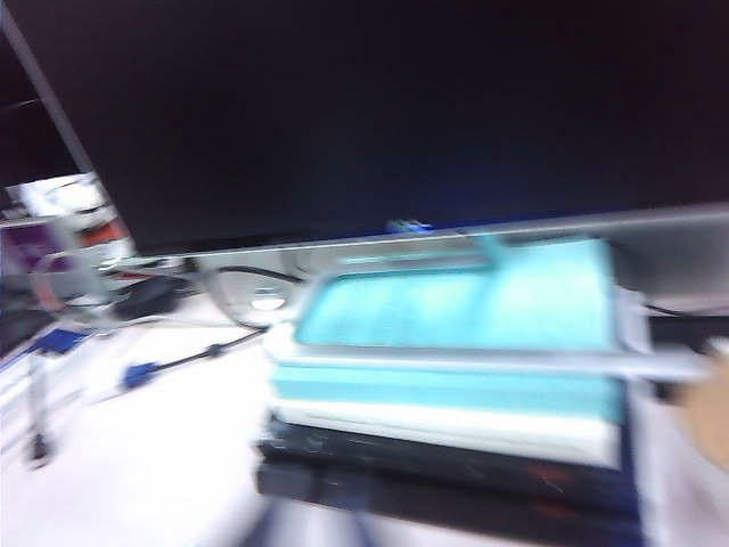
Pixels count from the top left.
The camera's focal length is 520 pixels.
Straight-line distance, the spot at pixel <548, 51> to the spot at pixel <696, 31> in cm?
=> 7.2 cm
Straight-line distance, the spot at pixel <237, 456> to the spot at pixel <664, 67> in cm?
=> 45.2 cm
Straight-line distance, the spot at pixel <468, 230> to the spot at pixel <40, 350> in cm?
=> 64.8 cm
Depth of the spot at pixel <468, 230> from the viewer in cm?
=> 36.4 cm
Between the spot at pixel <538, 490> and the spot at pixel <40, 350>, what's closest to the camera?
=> the spot at pixel <538, 490>
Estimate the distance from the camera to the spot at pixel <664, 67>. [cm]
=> 27.6 cm
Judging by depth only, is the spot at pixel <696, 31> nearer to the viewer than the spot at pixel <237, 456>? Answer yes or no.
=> yes
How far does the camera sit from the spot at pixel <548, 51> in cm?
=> 28.8 cm
